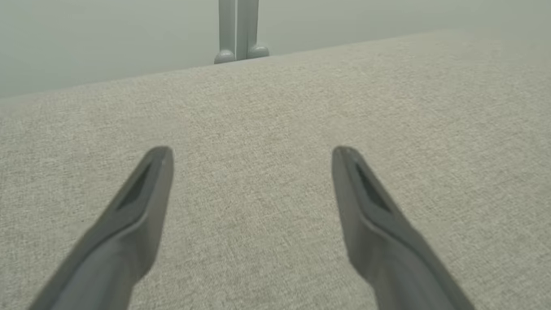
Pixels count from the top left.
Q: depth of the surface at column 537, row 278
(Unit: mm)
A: 199
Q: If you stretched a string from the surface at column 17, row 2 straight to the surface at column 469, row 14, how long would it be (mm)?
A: 918
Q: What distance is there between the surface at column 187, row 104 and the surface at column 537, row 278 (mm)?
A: 241
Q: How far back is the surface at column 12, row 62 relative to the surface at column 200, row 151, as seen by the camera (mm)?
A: 303
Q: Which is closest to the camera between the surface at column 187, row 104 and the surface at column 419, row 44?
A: surface at column 187, row 104
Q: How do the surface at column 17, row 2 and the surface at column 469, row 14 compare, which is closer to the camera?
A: surface at column 17, row 2
